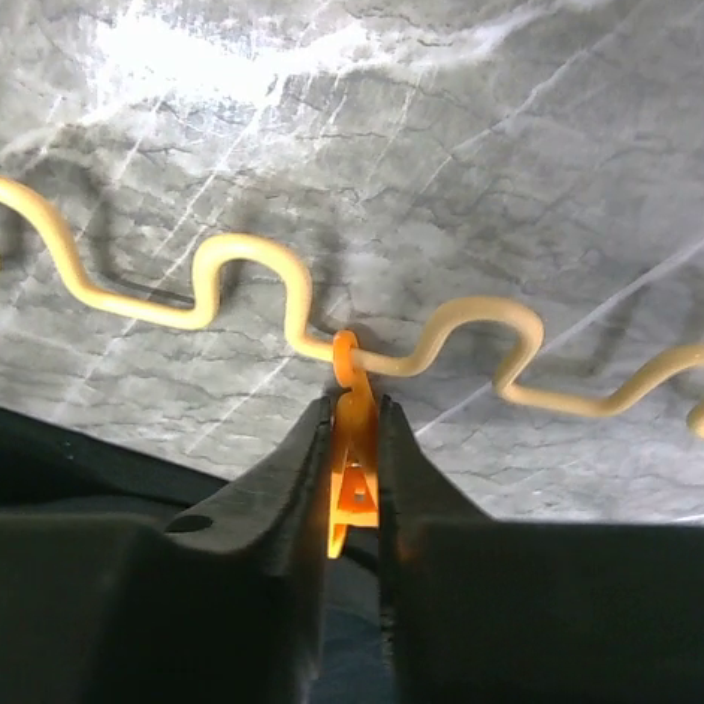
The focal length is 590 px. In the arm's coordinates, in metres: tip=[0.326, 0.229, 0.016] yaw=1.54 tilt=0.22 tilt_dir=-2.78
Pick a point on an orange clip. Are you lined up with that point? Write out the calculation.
Orange clip: at (354, 486)
Going straight down, the gripper lands at: (358, 404)
Offset right in the picture ~ 0.001 m
Offset up in the picture ~ -0.012 m
Picture right, in the arm's axes = (cos(yaw), sin(yaw)) = (cos(1.54), sin(1.54)) = (0.031, 1.000)
Picture up, in the arm's axes = (-sin(yaw), cos(yaw)) = (-1.000, 0.031)
Move = offset right * picture right + offset up * picture up = 0.001 * (0.031, 1.000) + (-0.012) * (-1.000, 0.031) = (0.012, 0.001) m
New position = tip + move = (0.326, 0.229) + (0.012, 0.001) = (0.338, 0.230) m
Distance to move = sqrt(0.012**2 + 0.001**2) = 0.012 m
Lined up (within 0.02 m)? 0.012 < 0.02, so yes
